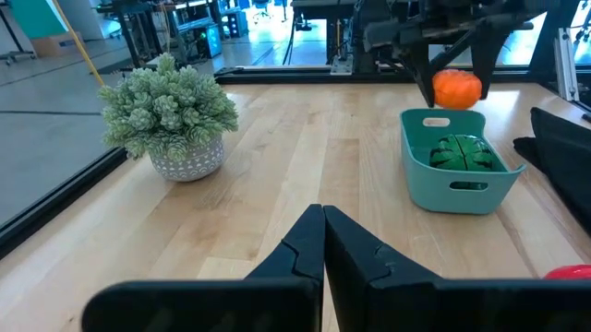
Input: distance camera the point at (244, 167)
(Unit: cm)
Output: about 42.2 cm
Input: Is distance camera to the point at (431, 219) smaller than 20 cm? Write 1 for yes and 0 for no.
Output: 0
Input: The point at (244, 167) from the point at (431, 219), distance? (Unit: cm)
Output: about 24.8 cm
